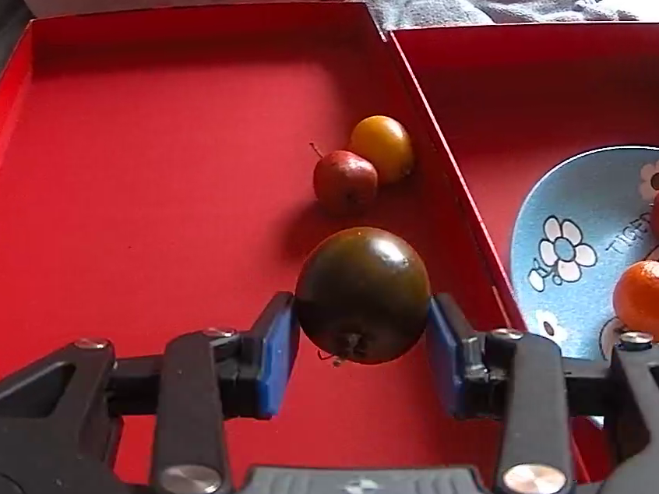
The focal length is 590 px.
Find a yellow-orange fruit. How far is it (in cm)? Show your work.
Location: (382, 148)
Endpoints: (360, 122), (410, 172)
Size in pixels = sqrt((410 - 360)^2 + (172 - 122)^2) = 71 px
Real size ≈ 3.7 cm
Depth = focal length * real size / size in pixels = 590 * 3.7 / 71 = 30.7 cm
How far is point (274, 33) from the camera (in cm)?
39.6
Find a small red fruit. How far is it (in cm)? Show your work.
Location: (344, 181)
Endpoints: (313, 189), (378, 176)
Size in pixels = sqrt((378 - 313)^2 + (189 - 176)^2) = 66 px
Real size ≈ 3.2 cm
Depth = focal length * real size / size in pixels = 590 * 3.2 / 66 = 28.6 cm
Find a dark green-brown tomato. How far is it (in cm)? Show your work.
Location: (364, 294)
Endpoints: (351, 361), (374, 227)
Size in pixels = sqrt((374 - 351)^2 + (361 - 227)^2) = 136 px
Real size ≈ 3.4 cm
Depth = focal length * real size / size in pixels = 590 * 3.4 / 136 = 14.8 cm
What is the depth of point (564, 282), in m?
0.291
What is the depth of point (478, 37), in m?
0.367
